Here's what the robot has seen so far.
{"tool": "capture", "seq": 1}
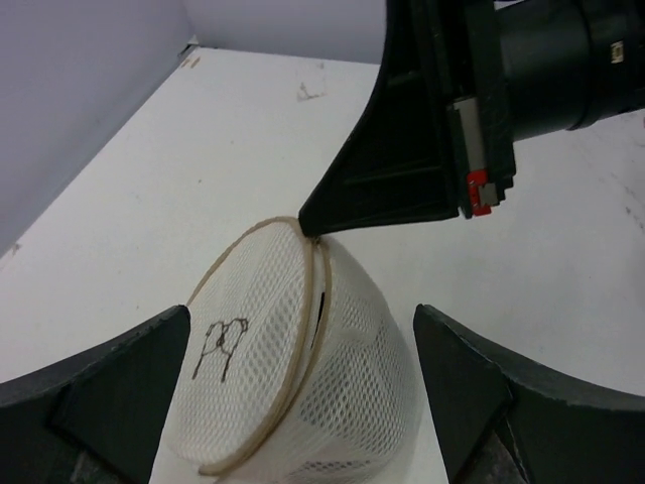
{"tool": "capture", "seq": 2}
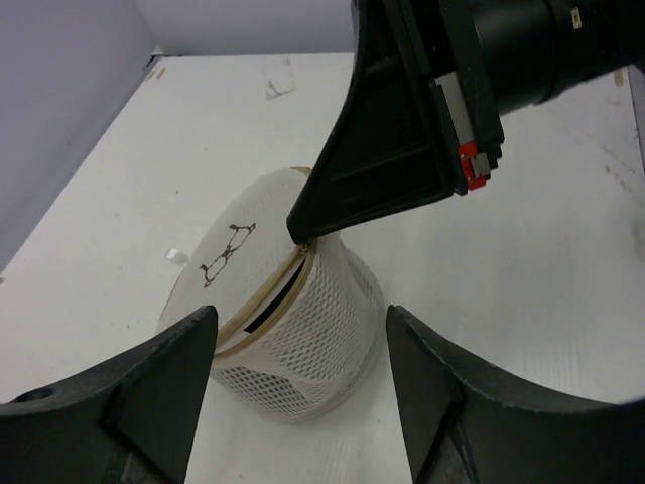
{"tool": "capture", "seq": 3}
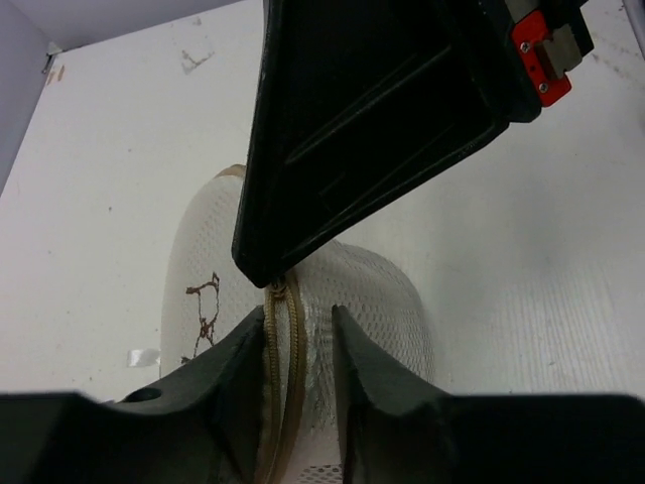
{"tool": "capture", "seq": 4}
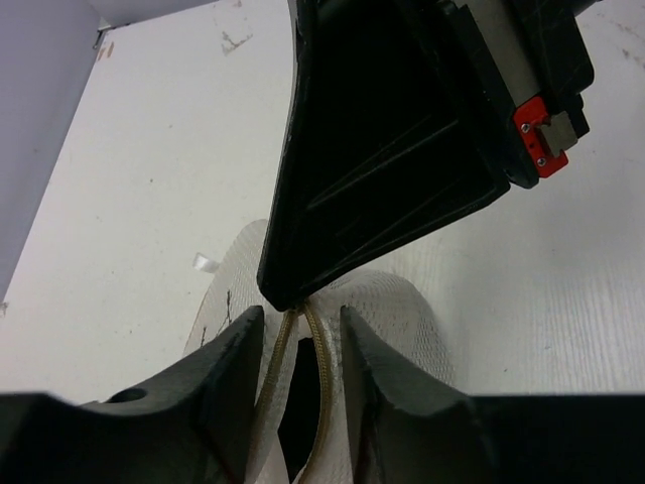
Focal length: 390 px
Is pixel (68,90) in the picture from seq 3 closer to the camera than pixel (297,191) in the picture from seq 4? Nope
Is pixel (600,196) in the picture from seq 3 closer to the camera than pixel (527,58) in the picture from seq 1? Nope
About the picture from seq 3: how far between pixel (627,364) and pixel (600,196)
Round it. About 12 cm
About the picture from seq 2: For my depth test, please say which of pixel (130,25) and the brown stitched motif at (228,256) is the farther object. Pixel (130,25)
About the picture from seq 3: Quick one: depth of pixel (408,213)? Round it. About 32 cm
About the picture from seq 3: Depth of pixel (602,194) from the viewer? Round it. About 28 cm
